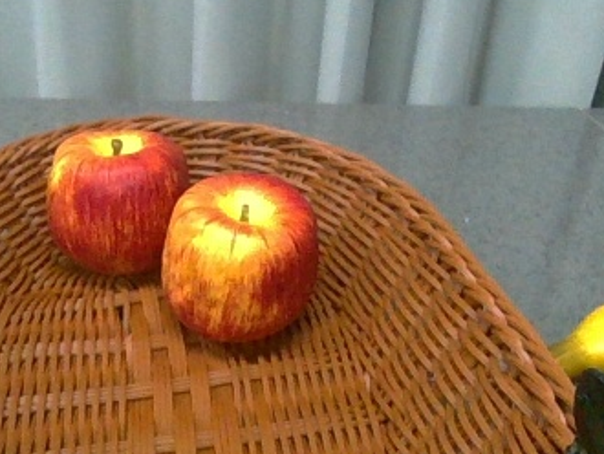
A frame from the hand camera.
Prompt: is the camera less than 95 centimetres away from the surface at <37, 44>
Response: Yes

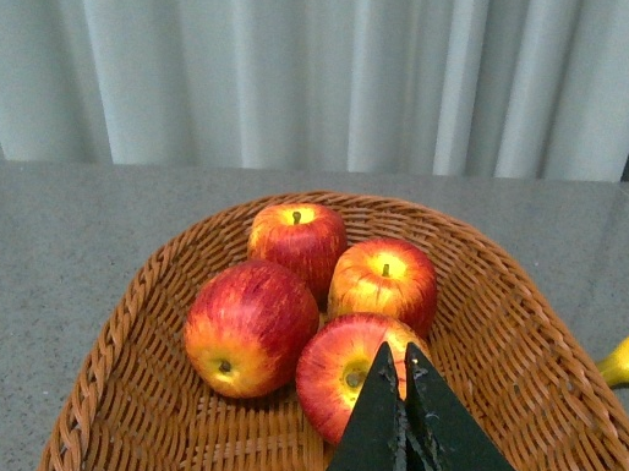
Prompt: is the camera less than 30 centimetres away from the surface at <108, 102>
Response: No

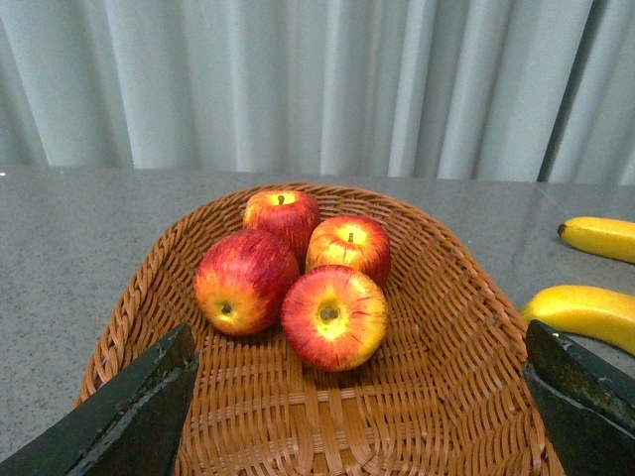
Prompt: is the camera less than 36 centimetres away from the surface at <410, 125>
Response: No

